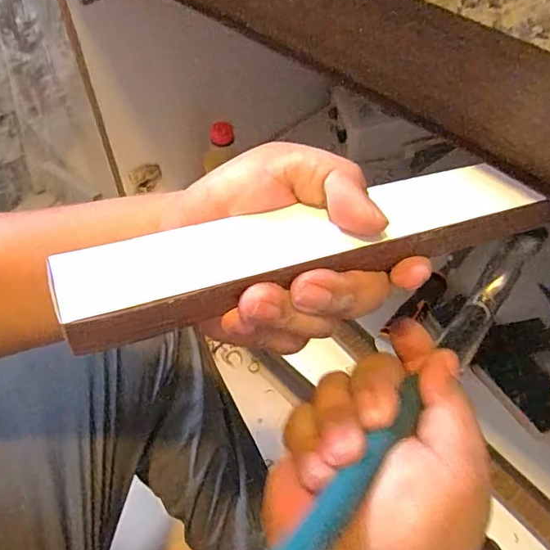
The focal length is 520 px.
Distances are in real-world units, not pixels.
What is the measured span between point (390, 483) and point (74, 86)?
0.619 metres

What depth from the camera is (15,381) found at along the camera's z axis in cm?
42.7

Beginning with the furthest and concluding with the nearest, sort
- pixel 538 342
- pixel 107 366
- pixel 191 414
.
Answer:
pixel 538 342, pixel 191 414, pixel 107 366

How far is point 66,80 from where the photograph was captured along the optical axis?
2.064 ft

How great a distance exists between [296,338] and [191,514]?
14.35 inches

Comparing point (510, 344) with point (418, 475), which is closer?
point (418, 475)

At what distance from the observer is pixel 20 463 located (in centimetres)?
40.1

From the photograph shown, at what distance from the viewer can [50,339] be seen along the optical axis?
276 millimetres

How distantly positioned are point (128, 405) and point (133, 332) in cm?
30.2

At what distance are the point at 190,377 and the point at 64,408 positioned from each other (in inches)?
4.98

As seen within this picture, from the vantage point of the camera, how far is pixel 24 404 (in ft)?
1.378

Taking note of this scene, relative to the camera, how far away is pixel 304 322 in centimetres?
21.8

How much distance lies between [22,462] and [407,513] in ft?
1.075

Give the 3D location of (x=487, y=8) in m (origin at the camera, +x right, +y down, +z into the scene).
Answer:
(0.082, -0.103, 0.198)

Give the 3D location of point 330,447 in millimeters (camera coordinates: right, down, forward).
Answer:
(22, 68, 205)

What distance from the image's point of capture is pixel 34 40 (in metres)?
0.573

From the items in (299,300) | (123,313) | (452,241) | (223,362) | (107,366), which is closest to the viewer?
(123,313)

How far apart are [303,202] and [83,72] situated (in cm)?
43.8

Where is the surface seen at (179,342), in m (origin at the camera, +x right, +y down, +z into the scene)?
(-0.094, 0.067, 0.511)

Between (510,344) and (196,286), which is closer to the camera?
(196,286)

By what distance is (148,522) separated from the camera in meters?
0.677

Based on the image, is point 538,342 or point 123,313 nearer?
point 123,313

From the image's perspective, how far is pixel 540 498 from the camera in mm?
534
